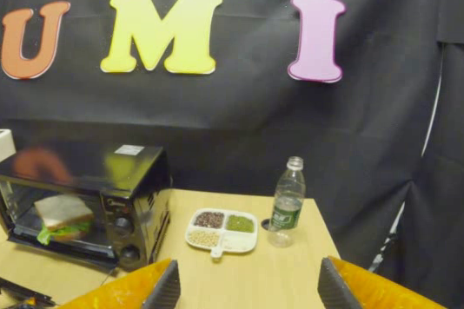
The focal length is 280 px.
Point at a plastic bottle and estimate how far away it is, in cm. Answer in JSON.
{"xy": [290, 185], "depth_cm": 56.3}
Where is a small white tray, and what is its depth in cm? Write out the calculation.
Position in the image: (235, 241)
Endpoints: (186, 230), (256, 240)
Size in the image = √((256 − 186)² + (240 − 230)²) = 71 px
Physical size ≈ 16.5 cm
Depth = focal length × physical size ÷ size in the image = 280 × 16.5 ÷ 71 = 65.1 cm
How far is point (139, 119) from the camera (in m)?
0.810
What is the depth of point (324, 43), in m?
0.736
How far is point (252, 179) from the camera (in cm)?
87.8
